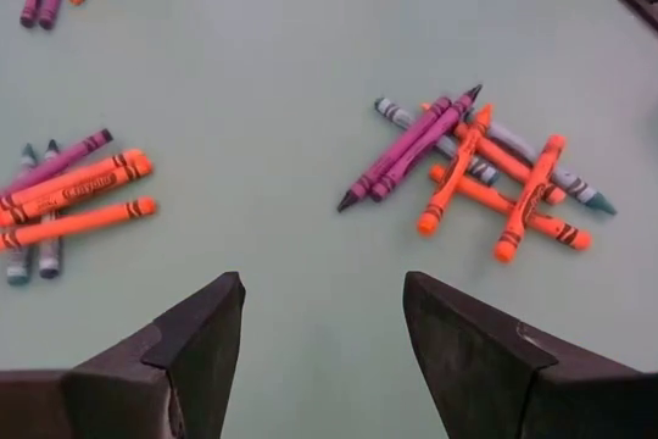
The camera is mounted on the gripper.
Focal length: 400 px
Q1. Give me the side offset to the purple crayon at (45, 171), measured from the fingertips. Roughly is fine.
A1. Left: 15 cm.

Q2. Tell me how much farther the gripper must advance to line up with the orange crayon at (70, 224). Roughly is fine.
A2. Roughly 10 cm.

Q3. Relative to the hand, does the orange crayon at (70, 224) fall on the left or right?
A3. Left.

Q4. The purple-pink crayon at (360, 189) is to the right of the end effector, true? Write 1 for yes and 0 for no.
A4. 1

